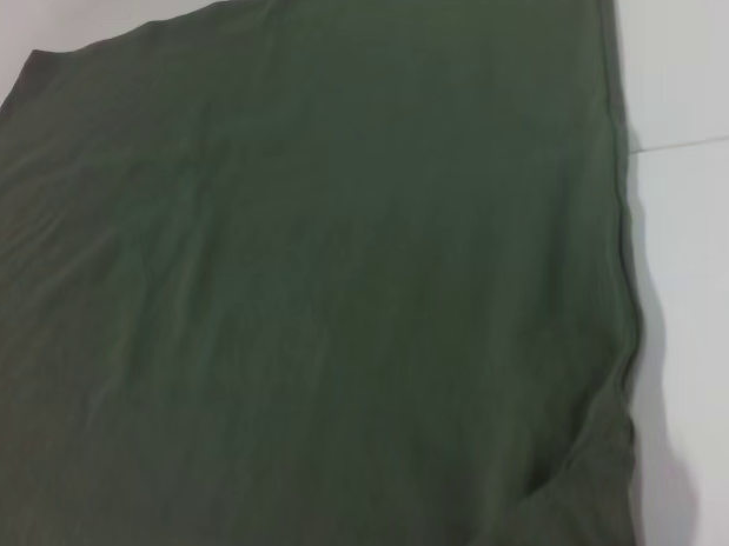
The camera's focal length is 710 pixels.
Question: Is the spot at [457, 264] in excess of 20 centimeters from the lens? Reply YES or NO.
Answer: YES

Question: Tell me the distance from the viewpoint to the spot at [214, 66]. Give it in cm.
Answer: Approximately 53.9 centimeters.

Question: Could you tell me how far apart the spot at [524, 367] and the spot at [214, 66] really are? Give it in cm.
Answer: Best guess: 38.1 centimeters.

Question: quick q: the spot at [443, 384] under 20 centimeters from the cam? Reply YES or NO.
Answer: NO

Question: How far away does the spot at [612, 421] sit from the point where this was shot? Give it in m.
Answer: Close to 0.221 meters.

